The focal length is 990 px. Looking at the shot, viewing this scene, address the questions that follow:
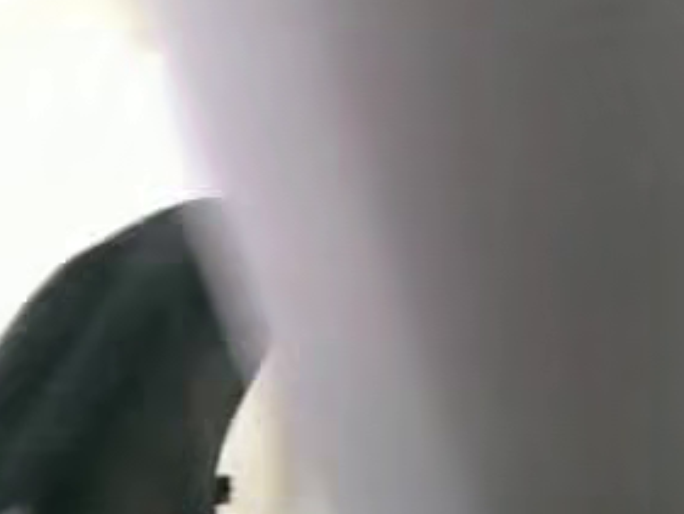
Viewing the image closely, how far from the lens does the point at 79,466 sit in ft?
0.21

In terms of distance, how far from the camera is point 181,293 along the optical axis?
76 mm

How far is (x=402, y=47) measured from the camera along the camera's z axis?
0.05 meters

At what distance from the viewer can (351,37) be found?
0.05 meters
